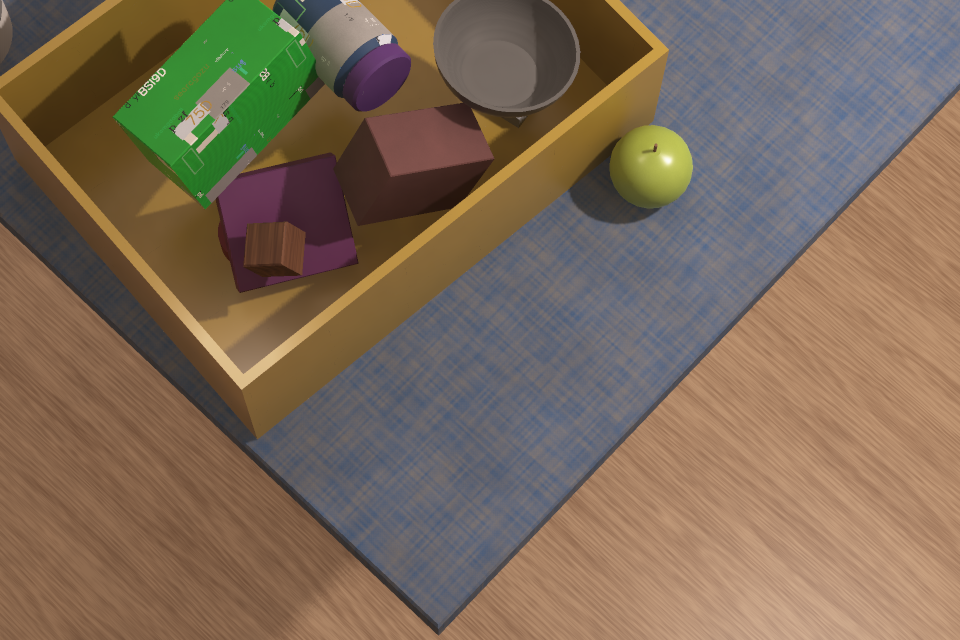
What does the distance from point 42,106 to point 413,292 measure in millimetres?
315

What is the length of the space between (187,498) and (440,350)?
98.8 centimetres

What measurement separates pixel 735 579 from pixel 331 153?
1.083 metres

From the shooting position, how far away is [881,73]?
1.592 m

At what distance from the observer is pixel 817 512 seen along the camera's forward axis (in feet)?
7.958

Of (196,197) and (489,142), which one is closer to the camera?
(196,197)

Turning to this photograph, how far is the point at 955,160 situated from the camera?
2588 mm

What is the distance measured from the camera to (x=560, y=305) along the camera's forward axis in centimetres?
152.1

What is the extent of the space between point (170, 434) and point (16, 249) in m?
0.319

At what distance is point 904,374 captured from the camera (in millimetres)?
2487

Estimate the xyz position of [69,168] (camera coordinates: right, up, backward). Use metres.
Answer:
(-0.319, 0.118, -1.551)

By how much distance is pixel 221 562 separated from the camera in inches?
94.25

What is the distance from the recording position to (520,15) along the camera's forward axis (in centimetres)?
150.0

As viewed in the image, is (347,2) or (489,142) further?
(489,142)

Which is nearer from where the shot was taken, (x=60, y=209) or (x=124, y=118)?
(x=124, y=118)

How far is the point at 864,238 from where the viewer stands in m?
2.549

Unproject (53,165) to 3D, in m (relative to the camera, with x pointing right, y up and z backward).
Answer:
(-0.304, 0.110, -1.424)
